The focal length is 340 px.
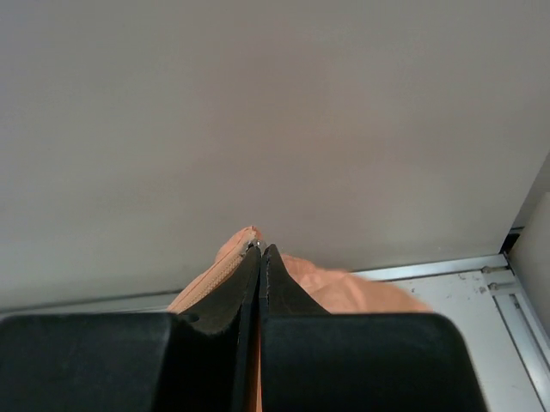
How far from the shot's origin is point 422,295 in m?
0.54

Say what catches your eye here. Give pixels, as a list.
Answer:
- zipper (251, 244)

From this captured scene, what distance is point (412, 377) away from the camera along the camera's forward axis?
30 mm

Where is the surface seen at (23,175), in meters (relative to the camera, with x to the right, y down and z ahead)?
(-0.297, -0.039, 0.394)

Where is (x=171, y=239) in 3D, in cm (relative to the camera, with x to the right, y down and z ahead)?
(-15.4, 4.5, 49.8)

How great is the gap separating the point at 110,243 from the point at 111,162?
0.566ft

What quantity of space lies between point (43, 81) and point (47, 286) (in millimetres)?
437

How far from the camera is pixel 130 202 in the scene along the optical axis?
435 mm

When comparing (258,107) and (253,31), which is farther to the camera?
(258,107)

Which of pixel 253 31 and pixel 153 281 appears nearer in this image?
pixel 253 31

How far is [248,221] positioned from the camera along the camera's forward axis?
18.44 inches

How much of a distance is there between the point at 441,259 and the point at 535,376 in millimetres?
191

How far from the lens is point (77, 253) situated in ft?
1.72

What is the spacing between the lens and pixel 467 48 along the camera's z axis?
0.950 ft

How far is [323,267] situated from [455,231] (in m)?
0.21

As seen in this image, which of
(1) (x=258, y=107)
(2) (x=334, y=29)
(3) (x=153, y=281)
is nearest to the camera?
(2) (x=334, y=29)

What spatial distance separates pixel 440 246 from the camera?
1.727 feet

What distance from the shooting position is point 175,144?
0.36 meters
